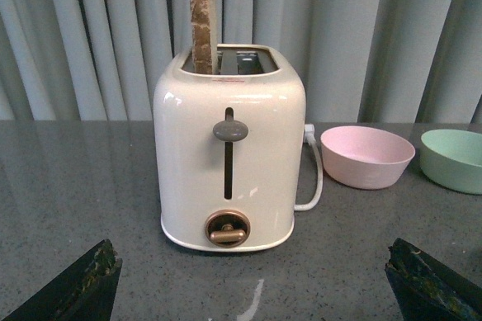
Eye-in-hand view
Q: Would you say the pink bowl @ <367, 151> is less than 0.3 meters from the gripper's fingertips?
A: No
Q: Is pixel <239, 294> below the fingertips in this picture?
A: Yes
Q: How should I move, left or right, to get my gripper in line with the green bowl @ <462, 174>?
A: right
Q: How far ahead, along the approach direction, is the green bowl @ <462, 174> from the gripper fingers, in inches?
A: 10.4
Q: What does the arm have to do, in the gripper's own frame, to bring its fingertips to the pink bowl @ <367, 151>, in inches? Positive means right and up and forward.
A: 8.3, -5.6, 14.0
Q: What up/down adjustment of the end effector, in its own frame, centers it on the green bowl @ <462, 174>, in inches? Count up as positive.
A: -5.0
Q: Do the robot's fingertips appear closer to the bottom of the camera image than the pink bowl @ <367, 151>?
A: Yes
